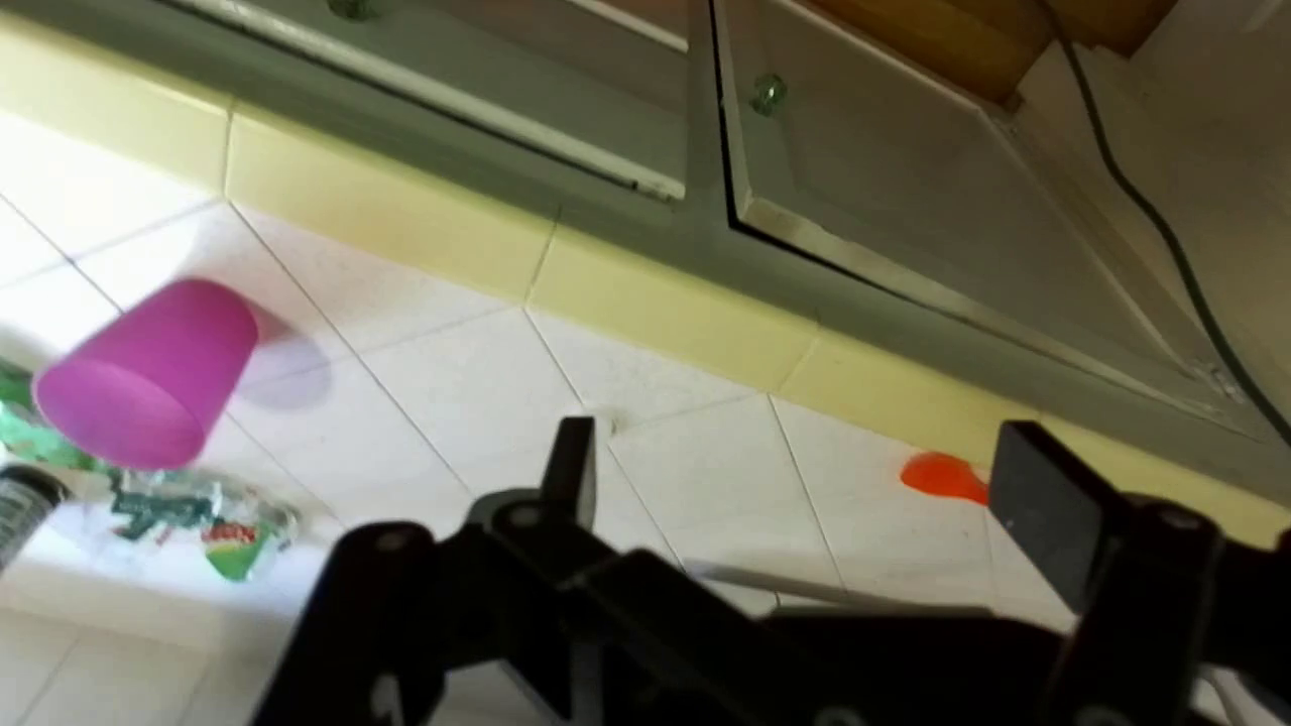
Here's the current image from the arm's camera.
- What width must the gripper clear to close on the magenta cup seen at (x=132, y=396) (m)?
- 0.070 metres
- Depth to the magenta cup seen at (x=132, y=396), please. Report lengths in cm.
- 33.6 centimetres
